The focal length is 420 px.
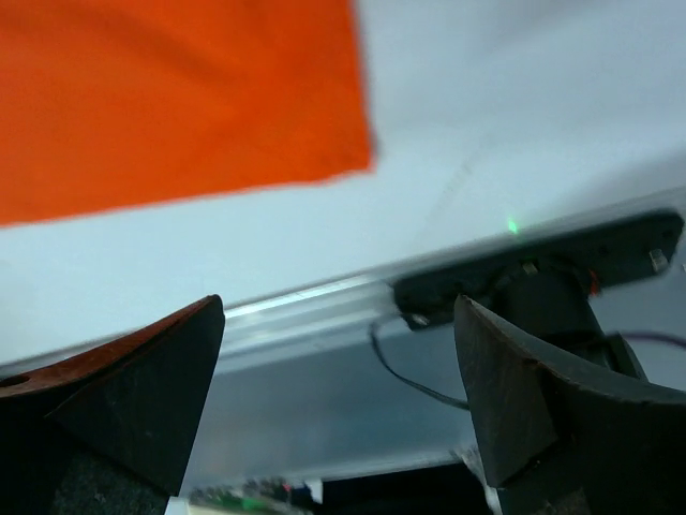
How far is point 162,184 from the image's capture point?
23.4 cm

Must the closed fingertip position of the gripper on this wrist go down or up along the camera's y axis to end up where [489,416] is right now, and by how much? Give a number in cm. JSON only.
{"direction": "down", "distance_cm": 2.3}

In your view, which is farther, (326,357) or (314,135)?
(326,357)

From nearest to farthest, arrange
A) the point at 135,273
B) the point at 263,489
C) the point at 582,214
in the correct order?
the point at 582,214 → the point at 135,273 → the point at 263,489

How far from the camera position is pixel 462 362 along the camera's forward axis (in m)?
0.136

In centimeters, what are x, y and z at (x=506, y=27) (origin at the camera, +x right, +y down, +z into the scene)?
(6.7, -9.9, 18.1)

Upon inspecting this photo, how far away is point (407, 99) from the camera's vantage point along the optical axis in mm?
205

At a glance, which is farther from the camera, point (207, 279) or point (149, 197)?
point (207, 279)

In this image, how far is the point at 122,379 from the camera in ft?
0.279

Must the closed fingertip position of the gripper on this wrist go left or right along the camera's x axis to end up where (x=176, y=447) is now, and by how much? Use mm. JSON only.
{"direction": "left", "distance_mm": 41}

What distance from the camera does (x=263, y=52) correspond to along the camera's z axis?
0.593ft

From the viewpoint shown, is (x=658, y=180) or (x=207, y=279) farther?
(x=207, y=279)

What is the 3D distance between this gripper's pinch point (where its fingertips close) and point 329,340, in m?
0.240

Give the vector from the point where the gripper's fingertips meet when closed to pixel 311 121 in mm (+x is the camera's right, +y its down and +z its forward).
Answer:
(-15, -85, 61)

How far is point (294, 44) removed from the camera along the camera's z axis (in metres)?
0.180

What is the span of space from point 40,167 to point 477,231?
0.259 m

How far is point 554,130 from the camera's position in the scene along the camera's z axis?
0.223 metres

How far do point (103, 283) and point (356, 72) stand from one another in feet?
0.780

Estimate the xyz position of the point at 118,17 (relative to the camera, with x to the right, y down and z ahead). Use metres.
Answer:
(-0.094, -0.096, 0.168)

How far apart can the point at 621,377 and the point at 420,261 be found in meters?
0.223

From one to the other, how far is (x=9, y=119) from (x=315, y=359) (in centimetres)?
29.6

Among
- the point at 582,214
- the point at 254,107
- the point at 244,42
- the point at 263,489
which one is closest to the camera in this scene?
the point at 244,42

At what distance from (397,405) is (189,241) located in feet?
1.130

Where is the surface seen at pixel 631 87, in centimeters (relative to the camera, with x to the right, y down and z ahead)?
(13.9, -8.3, 20.6)

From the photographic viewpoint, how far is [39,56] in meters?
0.178

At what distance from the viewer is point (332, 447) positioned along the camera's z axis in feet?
2.096

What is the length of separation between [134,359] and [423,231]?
0.215 m
